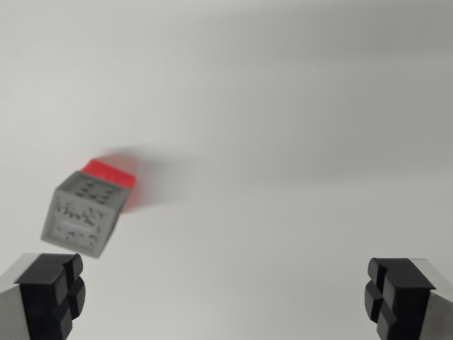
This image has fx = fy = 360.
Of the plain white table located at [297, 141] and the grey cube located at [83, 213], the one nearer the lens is the grey cube.
